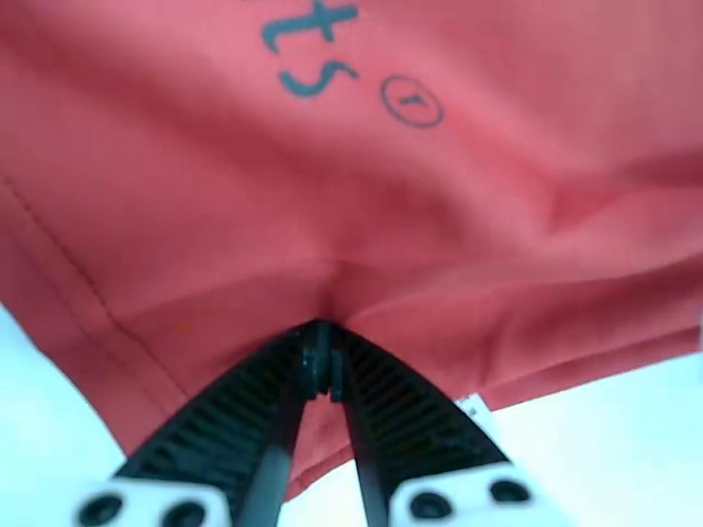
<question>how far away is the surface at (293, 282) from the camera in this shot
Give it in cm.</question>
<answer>Around 13.0 cm.</answer>
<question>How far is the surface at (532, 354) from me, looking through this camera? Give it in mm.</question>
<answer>It's roughly 159 mm from the lens.</answer>
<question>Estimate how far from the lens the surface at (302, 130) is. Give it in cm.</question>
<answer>11.2 cm or so.</answer>
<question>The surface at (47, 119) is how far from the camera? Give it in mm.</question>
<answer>Depth: 99 mm.</answer>
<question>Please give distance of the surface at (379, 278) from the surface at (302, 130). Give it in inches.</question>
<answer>It comes to 1.8 in.</answer>
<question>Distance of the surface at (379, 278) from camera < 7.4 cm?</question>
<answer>no</answer>
